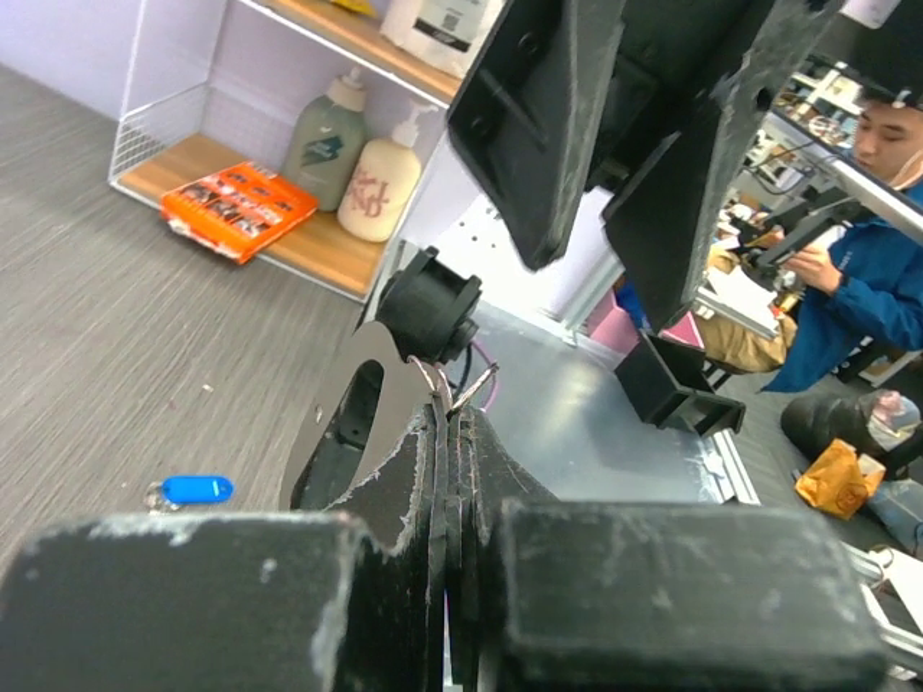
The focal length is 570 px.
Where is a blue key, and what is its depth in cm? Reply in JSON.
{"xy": [180, 489], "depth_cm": 39.4}
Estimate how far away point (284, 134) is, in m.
0.747
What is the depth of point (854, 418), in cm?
263.4
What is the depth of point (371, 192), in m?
0.715
